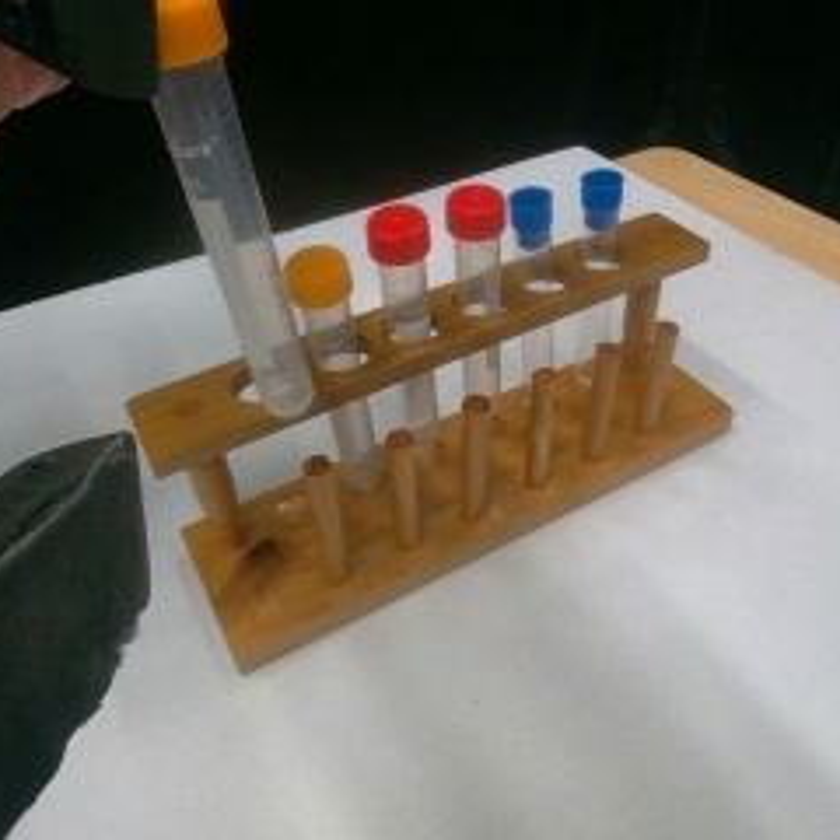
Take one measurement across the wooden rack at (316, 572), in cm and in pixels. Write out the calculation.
Actual span ≈ 21.2 cm
Opposite edges: (184, 536), (672, 325)
Apparent span = √((672 − 184)² + (536 − 325)²) = 532 px
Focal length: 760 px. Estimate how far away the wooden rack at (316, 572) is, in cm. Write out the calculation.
Depth = focal length × actual span / apparent span = 760 × 21.2 / 532 = 30.3 cm
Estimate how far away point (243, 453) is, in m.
0.361
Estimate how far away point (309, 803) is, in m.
0.239
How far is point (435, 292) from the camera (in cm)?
30.0
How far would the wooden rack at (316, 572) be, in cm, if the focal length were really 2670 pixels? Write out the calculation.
Depth = focal length × actual span / apparent span = 2670 × 21.2 / 532 = 106.4 cm
